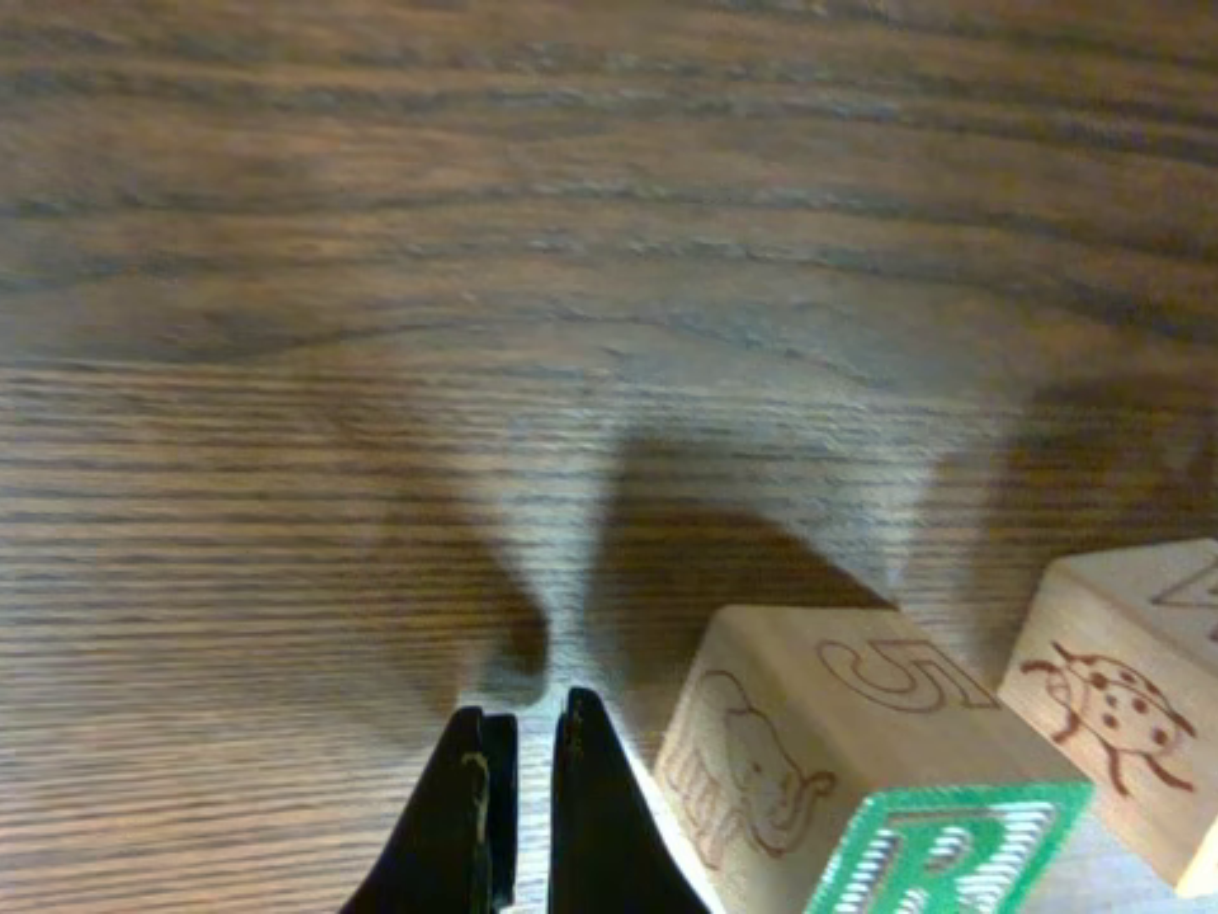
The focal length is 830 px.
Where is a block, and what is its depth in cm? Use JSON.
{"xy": [871, 795], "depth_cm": 7.8}
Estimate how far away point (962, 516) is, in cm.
10.7
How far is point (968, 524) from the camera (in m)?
0.108
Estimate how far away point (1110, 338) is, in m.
0.100
